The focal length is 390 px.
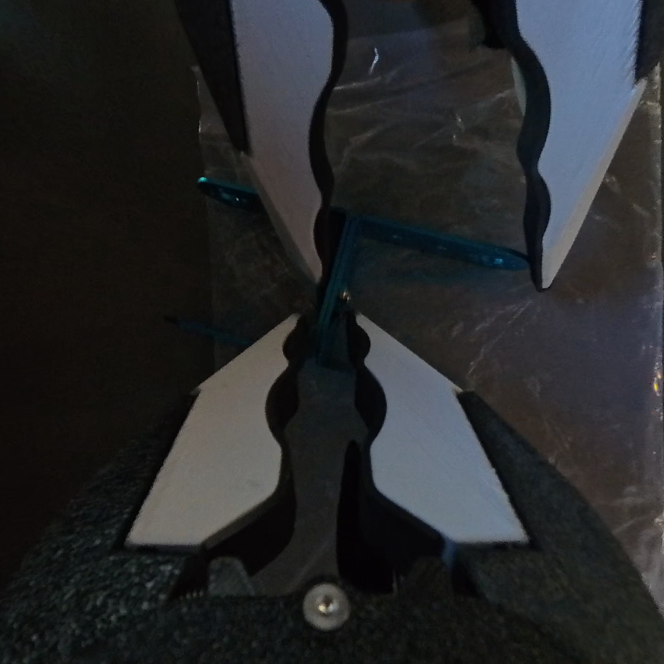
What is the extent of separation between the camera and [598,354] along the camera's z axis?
0.149 meters

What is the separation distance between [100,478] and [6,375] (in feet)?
0.528

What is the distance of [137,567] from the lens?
5.7cm

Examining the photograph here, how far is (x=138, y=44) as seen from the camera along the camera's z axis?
7.19 inches

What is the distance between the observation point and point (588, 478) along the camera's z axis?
0.484ft

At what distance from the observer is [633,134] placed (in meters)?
0.151

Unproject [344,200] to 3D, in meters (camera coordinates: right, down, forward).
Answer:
(0.006, -0.053, 0.166)

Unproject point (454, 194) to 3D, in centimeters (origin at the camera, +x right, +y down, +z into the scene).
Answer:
(4.9, -5.4, 16.0)

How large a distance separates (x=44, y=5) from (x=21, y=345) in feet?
0.513

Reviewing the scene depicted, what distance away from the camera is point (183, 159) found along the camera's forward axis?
17.8 centimetres

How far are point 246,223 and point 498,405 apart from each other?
129 mm

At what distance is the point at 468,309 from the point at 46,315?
0.625 feet

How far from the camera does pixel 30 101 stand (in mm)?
190

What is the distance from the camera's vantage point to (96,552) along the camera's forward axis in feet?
0.196

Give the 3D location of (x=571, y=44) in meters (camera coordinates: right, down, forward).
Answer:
(0.053, -0.063, 0.091)

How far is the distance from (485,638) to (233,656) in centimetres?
3.1

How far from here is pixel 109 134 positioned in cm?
18.3
